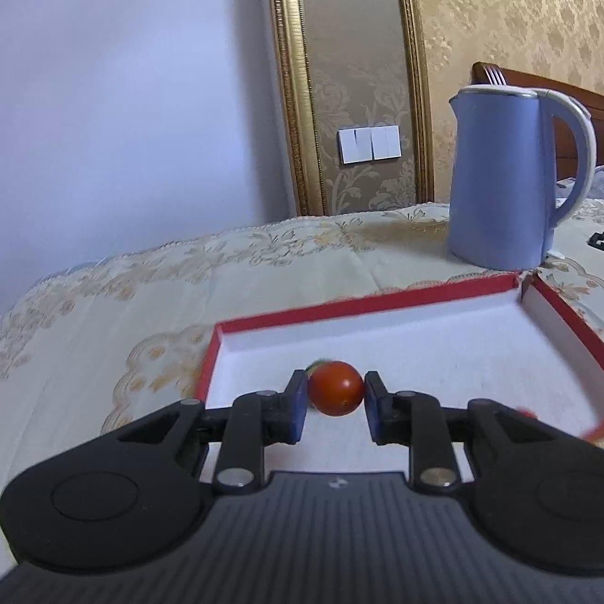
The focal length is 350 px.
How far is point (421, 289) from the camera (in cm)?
32.3
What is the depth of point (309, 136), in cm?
78.2
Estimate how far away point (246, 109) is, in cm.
79.2
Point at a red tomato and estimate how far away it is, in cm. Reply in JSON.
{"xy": [335, 382], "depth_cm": 13.9}
